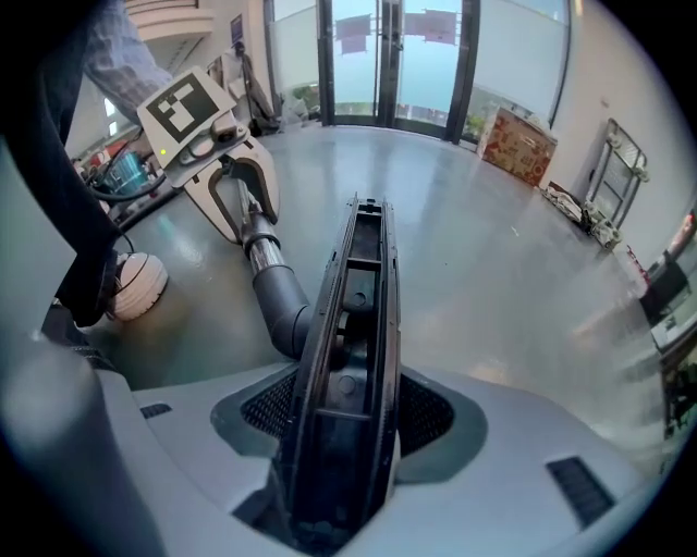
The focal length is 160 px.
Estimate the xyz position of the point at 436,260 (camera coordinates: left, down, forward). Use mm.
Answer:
(-122, -28, 211)

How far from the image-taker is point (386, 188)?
13.93 inches

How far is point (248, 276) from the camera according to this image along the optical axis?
0.20 meters

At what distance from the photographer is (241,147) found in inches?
5.40

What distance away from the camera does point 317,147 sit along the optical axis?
690 mm

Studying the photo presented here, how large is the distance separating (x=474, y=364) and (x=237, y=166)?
339 mm

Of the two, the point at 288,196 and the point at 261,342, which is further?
the point at 288,196

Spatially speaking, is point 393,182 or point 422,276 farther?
point 393,182

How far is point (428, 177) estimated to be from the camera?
16.98 inches

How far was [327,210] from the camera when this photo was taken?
288mm

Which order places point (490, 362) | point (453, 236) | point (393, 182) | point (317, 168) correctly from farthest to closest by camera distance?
1. point (317, 168)
2. point (393, 182)
3. point (453, 236)
4. point (490, 362)

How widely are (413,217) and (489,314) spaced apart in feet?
0.67

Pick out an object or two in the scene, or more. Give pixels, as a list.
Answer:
- nozzle (281, 302)
- white shoe (135, 286)

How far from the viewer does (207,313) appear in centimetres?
16.4

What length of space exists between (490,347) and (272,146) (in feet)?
4.20

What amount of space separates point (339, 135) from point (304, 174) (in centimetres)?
96.1

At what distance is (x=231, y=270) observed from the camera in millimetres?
205

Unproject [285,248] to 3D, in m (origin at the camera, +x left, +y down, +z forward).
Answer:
(0.089, -0.047, 0.225)
